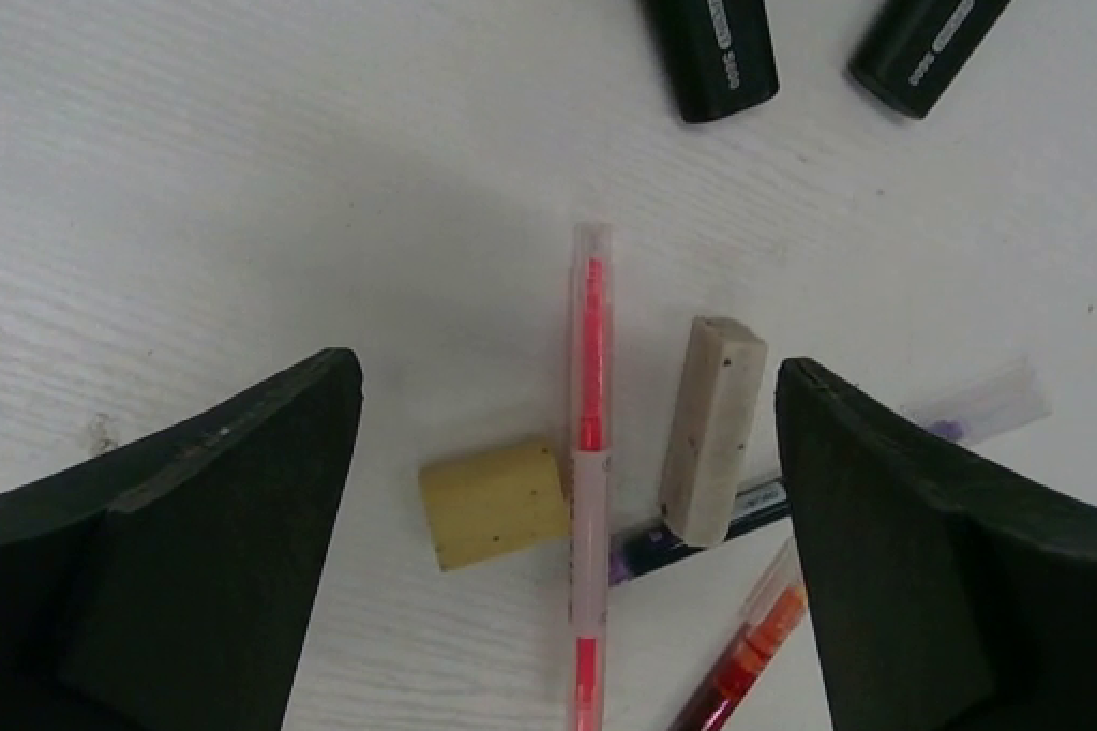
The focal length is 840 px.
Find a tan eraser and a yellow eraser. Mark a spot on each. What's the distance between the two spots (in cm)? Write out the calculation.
Tan eraser: pixel (723, 369), depth ≈ 19.6 cm
Yellow eraser: pixel (496, 502), depth ≈ 19.5 cm
Gap in the image plane ≈ 6.1 cm
Depth gap = 19.6 - 19.5 = 0.1 cm
Distance = √(gap in the image plane² + depth gap²) = √(6.1² + 0.1²) = 6.1 cm
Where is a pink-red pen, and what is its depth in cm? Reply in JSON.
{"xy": [590, 395], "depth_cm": 19.7}
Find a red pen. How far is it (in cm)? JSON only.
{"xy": [776, 605], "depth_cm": 23.8}
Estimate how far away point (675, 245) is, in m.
0.202
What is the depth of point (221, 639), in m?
0.095
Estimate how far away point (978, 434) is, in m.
0.245
